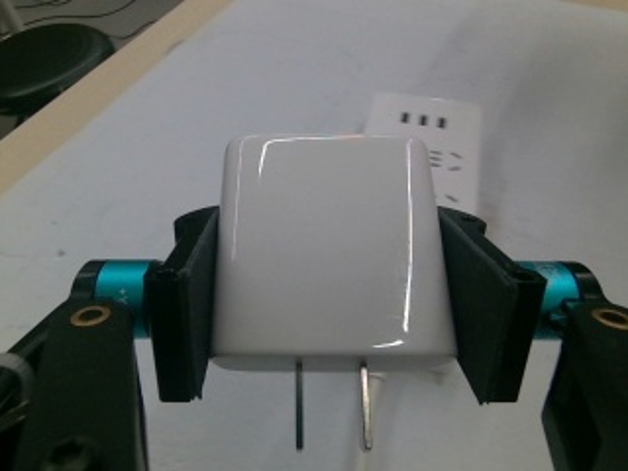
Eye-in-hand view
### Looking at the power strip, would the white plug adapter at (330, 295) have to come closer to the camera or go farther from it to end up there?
farther

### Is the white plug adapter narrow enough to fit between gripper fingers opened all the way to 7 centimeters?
Yes.

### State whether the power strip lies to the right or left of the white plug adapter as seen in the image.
right

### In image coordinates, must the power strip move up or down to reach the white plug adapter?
down

